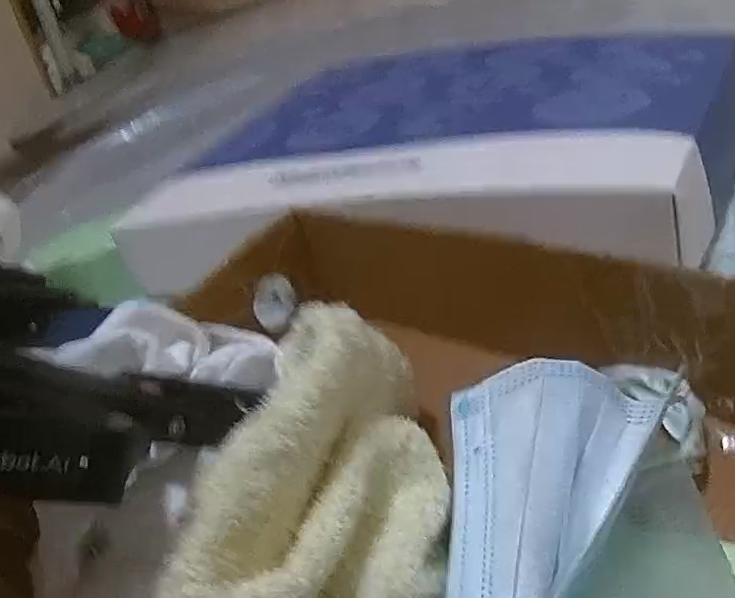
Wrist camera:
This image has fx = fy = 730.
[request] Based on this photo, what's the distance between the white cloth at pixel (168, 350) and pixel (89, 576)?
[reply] The distance is about 7.0cm.
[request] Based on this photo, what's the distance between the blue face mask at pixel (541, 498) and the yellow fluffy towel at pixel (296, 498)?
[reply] The distance is about 6.4cm.
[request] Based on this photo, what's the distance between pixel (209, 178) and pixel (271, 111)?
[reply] The distance is about 11.6cm.
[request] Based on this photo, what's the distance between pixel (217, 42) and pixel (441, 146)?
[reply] The distance is about 142.3cm.
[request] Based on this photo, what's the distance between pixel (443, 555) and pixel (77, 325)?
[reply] The distance is about 13.1cm.
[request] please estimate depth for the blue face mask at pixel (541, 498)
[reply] It's 14.1cm away.
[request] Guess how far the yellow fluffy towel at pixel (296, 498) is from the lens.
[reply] Around 17.6cm.
